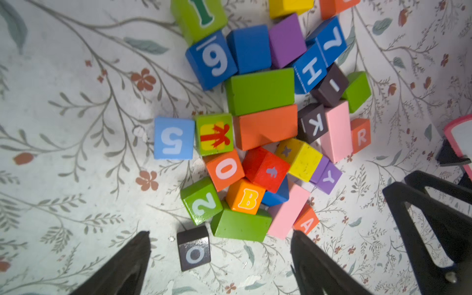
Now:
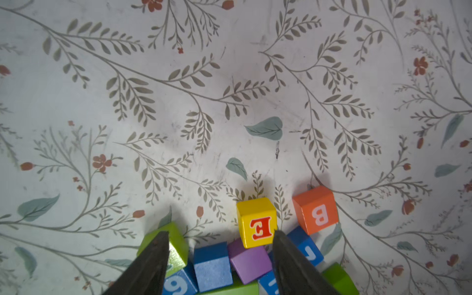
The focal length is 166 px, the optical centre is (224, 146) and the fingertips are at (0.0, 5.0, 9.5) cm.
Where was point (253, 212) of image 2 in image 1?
out of view
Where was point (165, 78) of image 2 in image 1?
out of view
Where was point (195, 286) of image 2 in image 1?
[235, 64]
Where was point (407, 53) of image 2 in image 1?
out of view
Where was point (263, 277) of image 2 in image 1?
[298, 61]
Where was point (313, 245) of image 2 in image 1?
[339, 27]
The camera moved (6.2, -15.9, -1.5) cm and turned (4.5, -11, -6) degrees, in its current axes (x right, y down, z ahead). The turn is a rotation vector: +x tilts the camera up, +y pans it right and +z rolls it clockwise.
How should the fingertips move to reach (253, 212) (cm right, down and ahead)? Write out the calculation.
Same point in image 1: out of view, so can't triangulate
Depth by eye ≈ 13.3 cm
Right of the camera ≈ 2.4 cm
Down from the camera ≈ 5.0 cm
Offset = (right, down, depth) - fingertips = (2.4, 5.0, 13.3) - (0.0, 5.0, 9.5) = (2.4, 0.0, 3.8) cm
Between the fingers? no
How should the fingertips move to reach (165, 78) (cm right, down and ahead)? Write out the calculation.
Same point in image 1: out of view, so can't triangulate
Depth by eye ≈ 12.4 cm
Right of the camera ≈ -4.5 cm
Down from the camera ≈ -4.7 cm
Offset = (right, down, depth) - fingertips = (-4.5, -4.7, 12.4) - (0.0, 5.0, 9.5) = (-4.5, -9.7, 2.9) cm
Between the fingers? no
